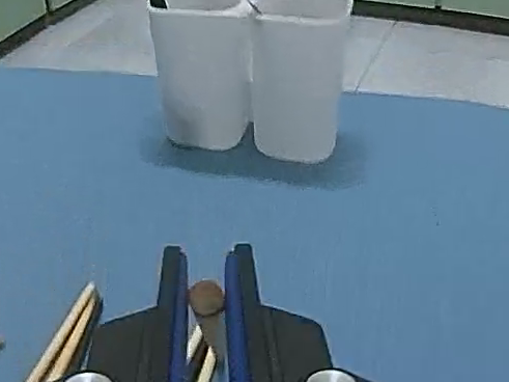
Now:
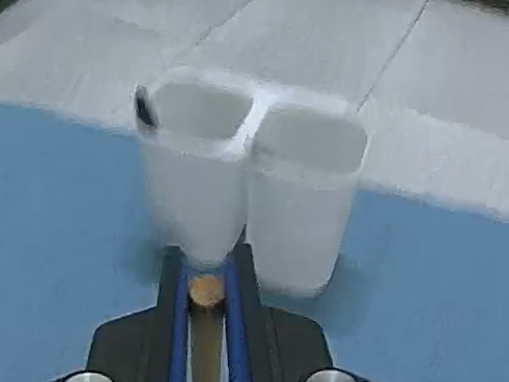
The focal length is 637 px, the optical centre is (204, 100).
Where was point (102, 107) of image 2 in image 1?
hidden
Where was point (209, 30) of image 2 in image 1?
hidden
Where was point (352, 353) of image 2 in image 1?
[364, 196]
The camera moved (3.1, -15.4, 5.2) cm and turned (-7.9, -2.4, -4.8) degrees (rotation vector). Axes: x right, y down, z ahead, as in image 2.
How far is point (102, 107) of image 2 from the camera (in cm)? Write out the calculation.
Match in image 1: hidden, so can't triangulate
Depth by eye ≈ 150.8 cm
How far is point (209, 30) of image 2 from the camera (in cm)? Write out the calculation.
Match in image 1: hidden, so can't triangulate
Depth by eye ≈ 180.2 cm
